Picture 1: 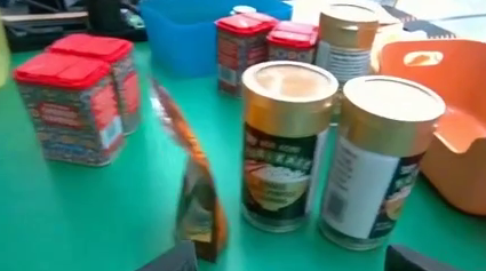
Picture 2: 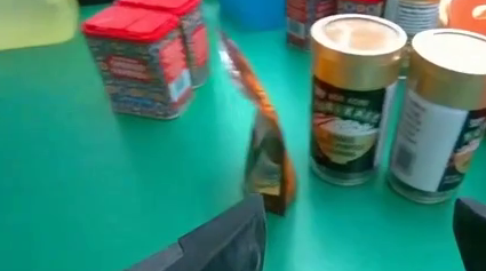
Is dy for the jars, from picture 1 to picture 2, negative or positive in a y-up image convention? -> positive
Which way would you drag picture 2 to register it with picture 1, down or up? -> down
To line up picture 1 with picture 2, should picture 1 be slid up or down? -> up
